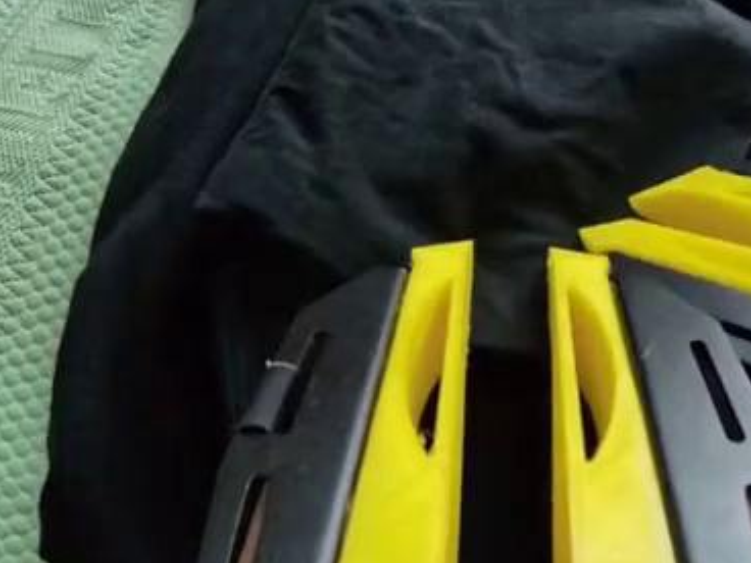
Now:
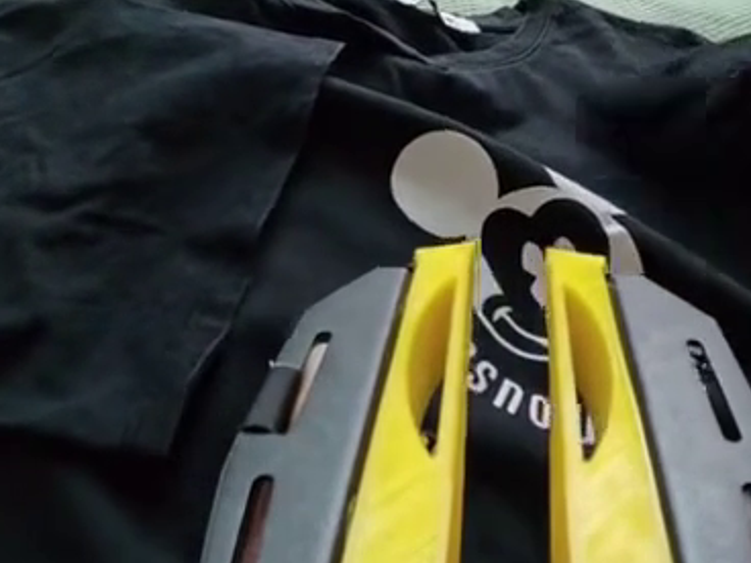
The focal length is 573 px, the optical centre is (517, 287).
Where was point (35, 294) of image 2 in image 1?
[516, 210]
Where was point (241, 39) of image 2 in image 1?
[698, 2]
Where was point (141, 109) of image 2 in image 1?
[611, 43]
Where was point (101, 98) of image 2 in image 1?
[562, 15]
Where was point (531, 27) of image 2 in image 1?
out of view
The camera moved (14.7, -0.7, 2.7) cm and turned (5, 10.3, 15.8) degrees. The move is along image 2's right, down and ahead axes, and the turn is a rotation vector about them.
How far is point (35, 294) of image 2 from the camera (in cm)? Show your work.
Match in image 1: (516, 210)
Lens distortion: too large to triangulate
Estimated depth ≈ 17.8 cm
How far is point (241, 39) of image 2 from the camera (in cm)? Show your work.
Match in image 1: (698, 2)
Lens distortion: too large to triangulate
Estimated depth ≈ 26.0 cm
